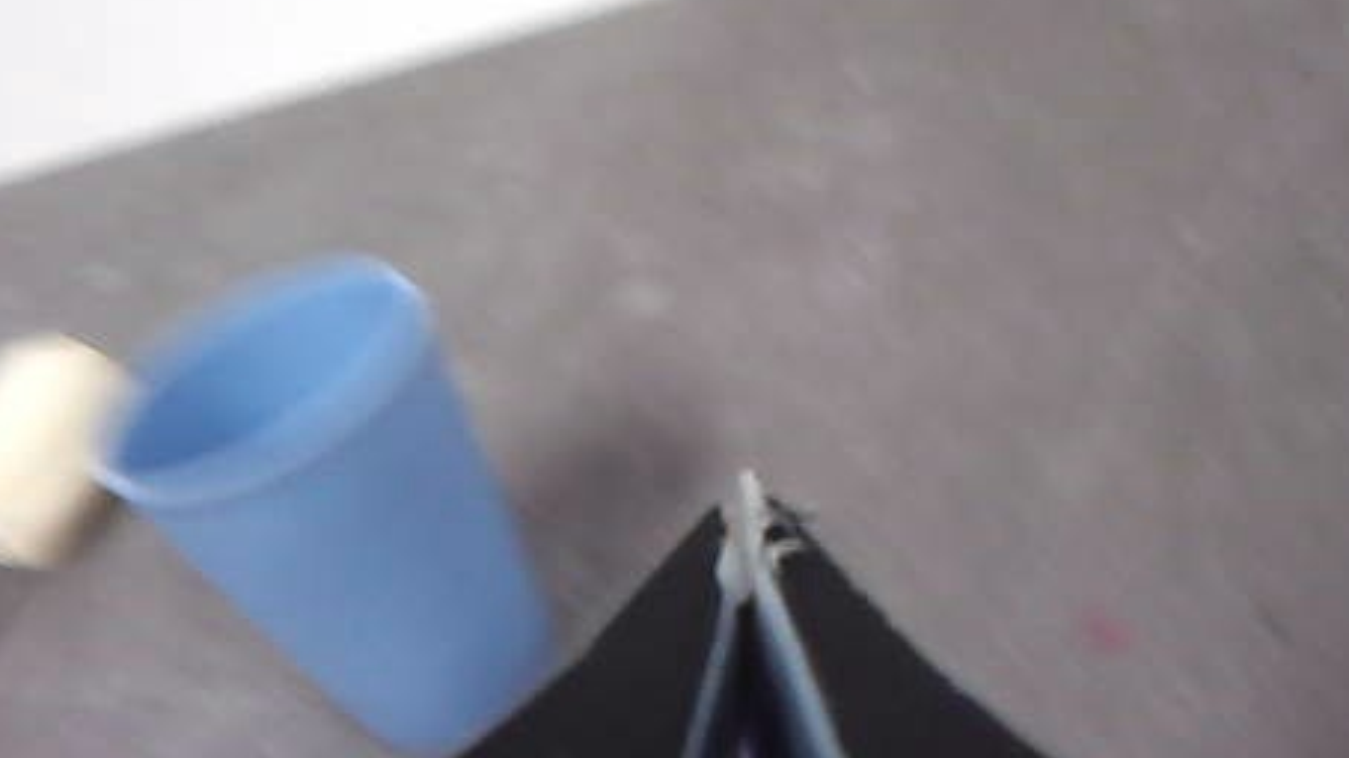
- Compute the depth of the ribbed light-blue plastic cup in camera coordinates. (Unit: millimeters) Answer in a sentence.
- The ribbed light-blue plastic cup appears at a camera distance of 290 mm.
- Whats the length of the ribbed light-blue plastic cup
(Unit: millimeters) Answer in a sentence.
- End to end, the ribbed light-blue plastic cup spans about 130 mm.
- Could you tell me whether the ribbed light-blue plastic cup would fit into a gap 40 mm wide? Return a boolean.
- false
